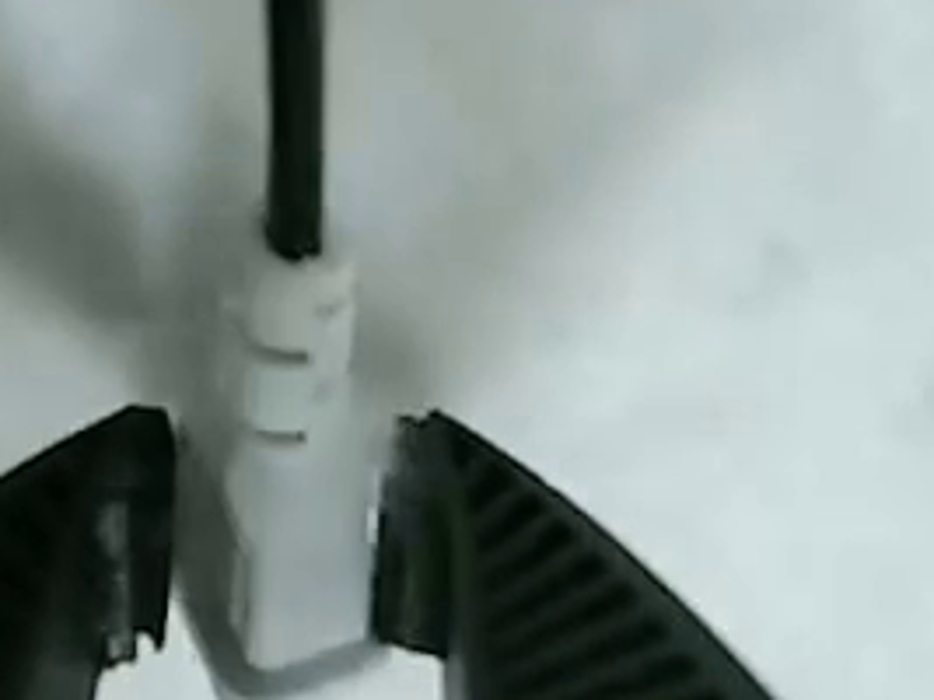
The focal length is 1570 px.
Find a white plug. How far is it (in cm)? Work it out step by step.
Position in the image: (278, 516)
Opposite edges: (189, 498), (374, 495)
Apparent span = √((374 - 189)² + (498 - 495)²) = 185 px
Physical span ≈ 1.5 cm
Distance = focal length · physical span / apparent span = 1570 · 1.5 / 185 = 12.7 cm
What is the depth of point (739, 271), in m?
0.114
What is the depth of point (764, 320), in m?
0.116
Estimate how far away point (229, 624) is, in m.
0.127
